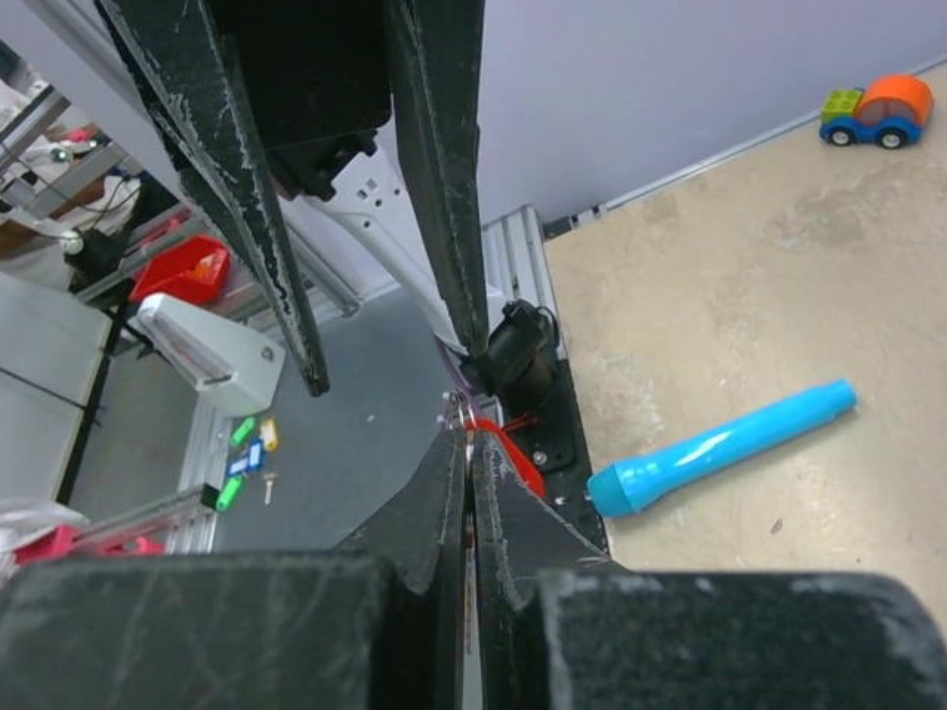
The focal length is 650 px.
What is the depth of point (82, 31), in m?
0.621
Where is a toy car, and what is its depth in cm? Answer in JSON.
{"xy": [876, 114], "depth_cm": 65.0}
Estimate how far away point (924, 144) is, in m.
0.649
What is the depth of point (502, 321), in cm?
59.2
